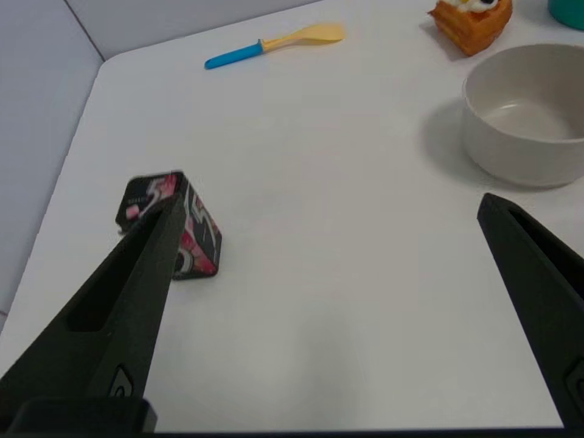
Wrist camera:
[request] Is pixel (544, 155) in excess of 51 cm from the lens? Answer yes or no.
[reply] No
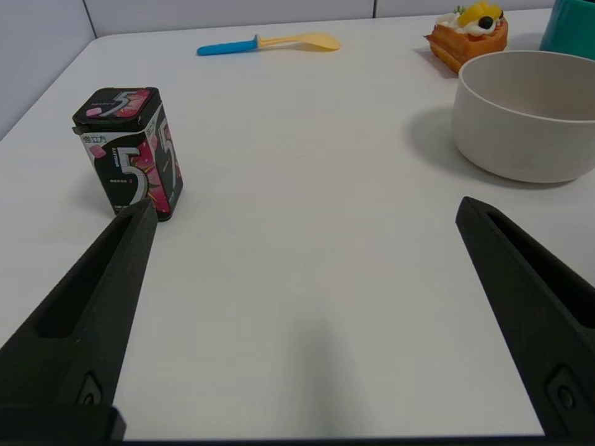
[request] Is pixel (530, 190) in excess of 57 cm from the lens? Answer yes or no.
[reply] No
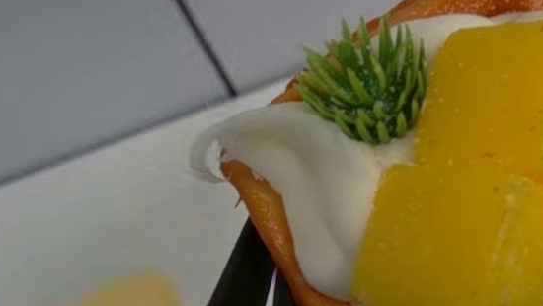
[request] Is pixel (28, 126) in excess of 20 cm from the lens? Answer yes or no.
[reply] Yes
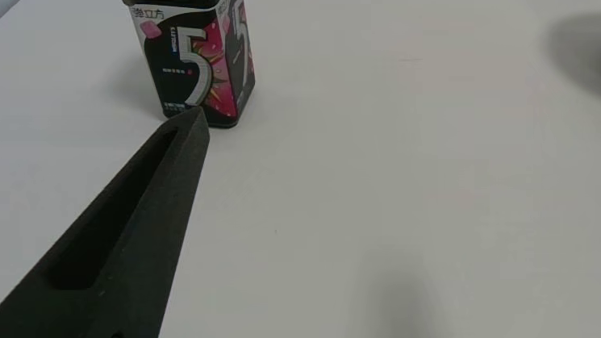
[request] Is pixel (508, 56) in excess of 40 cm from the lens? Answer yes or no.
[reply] No
